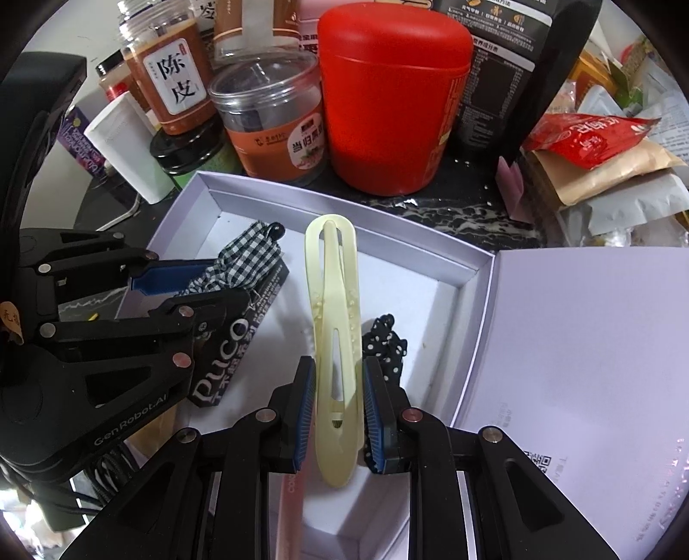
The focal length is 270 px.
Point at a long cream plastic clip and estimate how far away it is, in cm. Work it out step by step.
Location: (333, 286)
Edge pixels: (315, 352), (361, 349)
Apparent span = sqrt((361 - 315)**2 + (352 - 349)**2) = 46 px
Real span ~ 2.0 cm
Distance from the camera = focal length * real span / apparent span = 270 * 2.0 / 46 = 11.7 cm
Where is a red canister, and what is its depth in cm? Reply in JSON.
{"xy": [379, 115], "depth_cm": 13.8}
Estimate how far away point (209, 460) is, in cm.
6.0
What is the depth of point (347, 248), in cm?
10.6
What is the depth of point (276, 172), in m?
0.20
